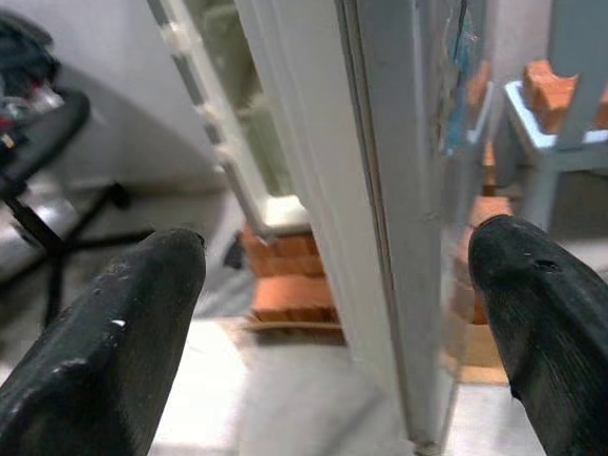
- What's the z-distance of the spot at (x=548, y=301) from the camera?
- 6.8 centimeters
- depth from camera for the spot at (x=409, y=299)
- 35.6 centimeters
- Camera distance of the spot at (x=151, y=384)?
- 7.3 centimeters
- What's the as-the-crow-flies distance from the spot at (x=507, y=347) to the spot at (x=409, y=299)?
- 28.1 centimeters
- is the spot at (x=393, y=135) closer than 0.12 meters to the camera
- no
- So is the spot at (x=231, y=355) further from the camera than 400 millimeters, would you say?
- yes
